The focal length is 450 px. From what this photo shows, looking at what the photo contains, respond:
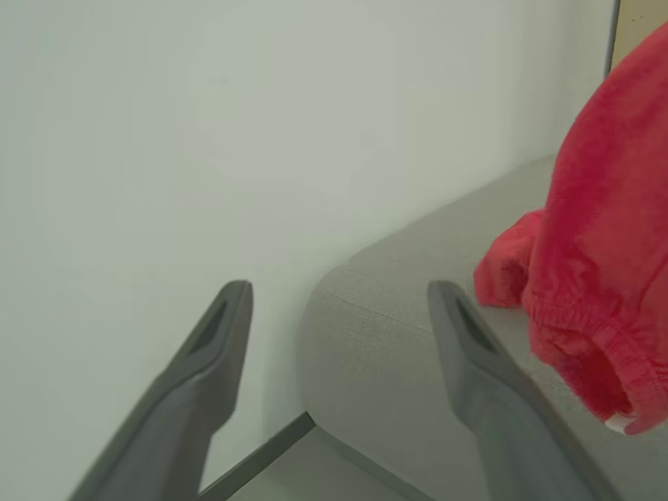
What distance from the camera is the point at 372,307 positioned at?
0.53m

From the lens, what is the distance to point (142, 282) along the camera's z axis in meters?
0.49

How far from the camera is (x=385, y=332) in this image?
512mm

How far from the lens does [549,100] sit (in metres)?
1.18

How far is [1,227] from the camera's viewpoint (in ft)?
1.25

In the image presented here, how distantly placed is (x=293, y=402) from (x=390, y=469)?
223 millimetres

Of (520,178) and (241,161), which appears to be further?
(520,178)

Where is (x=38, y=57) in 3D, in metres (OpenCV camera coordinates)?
(-0.244, -0.160, 0.363)

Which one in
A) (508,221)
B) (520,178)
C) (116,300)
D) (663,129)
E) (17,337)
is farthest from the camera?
(520,178)

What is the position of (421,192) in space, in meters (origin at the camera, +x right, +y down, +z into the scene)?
(0.166, -0.108, 0.828)

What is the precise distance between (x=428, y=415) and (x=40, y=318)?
0.40 meters

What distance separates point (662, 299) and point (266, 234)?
47.1 centimetres

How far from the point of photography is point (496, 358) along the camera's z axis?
79mm

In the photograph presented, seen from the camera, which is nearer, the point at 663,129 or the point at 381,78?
the point at 663,129

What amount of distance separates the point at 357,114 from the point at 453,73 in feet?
0.89

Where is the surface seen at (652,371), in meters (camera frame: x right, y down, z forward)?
(0.141, 0.054, 0.191)

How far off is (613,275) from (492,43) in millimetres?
834

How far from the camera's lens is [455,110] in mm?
839

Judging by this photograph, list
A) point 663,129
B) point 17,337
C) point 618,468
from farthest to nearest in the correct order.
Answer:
point 17,337 → point 618,468 → point 663,129

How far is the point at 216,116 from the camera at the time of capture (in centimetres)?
49.4

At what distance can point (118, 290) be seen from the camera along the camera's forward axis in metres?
0.47

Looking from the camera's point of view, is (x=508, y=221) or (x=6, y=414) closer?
(x=6, y=414)

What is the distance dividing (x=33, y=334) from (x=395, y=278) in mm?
385
